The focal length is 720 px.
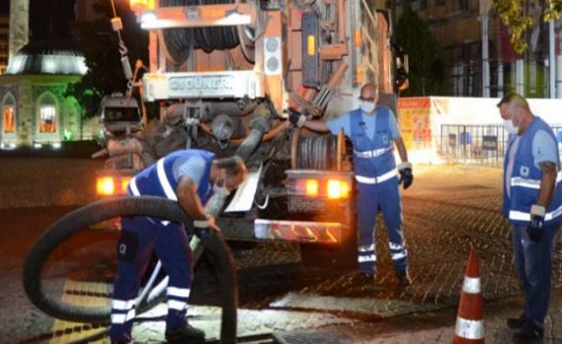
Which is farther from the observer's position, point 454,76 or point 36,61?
point 36,61

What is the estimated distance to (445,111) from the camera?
2174cm

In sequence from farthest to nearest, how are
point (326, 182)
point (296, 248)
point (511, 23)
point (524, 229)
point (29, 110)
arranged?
1. point (29, 110)
2. point (511, 23)
3. point (296, 248)
4. point (326, 182)
5. point (524, 229)

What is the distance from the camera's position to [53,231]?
487cm

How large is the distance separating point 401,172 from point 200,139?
6.98ft

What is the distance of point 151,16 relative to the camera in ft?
23.5

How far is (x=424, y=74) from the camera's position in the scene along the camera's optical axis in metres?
38.5

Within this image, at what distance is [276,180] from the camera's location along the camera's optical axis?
7730 mm

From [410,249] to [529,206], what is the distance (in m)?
3.95

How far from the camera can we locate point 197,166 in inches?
195

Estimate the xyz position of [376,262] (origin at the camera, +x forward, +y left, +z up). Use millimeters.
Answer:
(8097, -1071, -1013)

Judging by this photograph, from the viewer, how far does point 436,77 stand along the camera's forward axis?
1614 inches

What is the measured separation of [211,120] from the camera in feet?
24.5

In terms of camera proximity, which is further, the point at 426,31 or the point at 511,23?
the point at 426,31

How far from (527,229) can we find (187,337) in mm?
2632

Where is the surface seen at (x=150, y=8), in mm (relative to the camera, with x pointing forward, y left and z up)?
(7641, 1368, 1724)

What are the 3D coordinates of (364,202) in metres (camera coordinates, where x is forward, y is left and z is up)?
(6.98, -0.81, -0.29)

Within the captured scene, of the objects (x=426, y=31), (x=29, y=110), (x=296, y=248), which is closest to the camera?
(x=296, y=248)

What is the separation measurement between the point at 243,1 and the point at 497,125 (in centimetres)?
1600

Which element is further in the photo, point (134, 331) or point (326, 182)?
point (326, 182)

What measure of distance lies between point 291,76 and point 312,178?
122 cm

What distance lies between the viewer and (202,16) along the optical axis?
6992 millimetres

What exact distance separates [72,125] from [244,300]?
200ft
